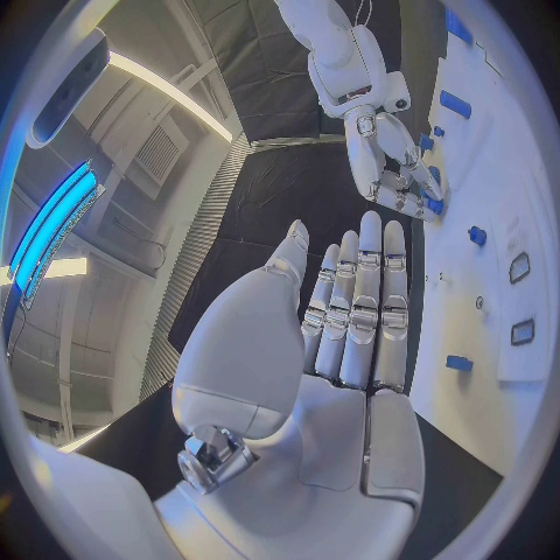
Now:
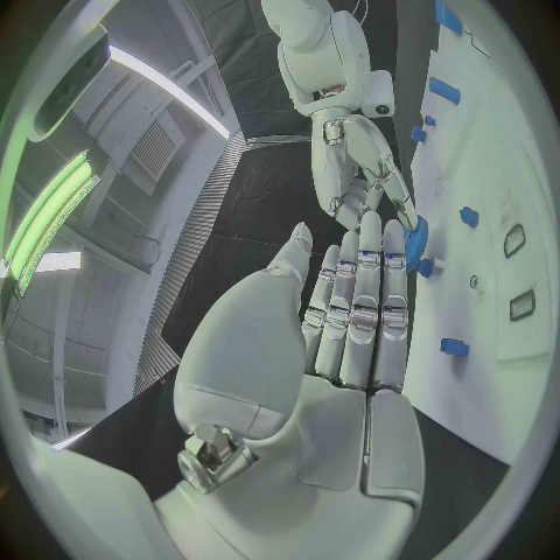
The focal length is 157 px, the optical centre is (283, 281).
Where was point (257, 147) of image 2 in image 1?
[260, 150]
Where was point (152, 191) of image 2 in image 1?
[156, 196]
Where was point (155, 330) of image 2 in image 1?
[162, 334]
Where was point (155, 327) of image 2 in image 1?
[162, 330]
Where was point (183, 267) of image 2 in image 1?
[188, 271]
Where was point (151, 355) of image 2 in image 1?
[157, 358]
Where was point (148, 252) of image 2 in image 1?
[154, 256]
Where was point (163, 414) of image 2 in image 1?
[171, 418]
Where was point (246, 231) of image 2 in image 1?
[252, 235]
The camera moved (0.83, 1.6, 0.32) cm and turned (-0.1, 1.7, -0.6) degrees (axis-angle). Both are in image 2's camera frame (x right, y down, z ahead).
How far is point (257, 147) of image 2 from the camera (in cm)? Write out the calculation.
In image 1: (260, 150)
Lens distortion: too large to triangulate
Estimated depth ≈ 121.3 cm
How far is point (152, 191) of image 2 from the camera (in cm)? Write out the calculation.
In image 1: (156, 196)
Lens distortion: too large to triangulate
Estimated depth ≈ 156.6 cm
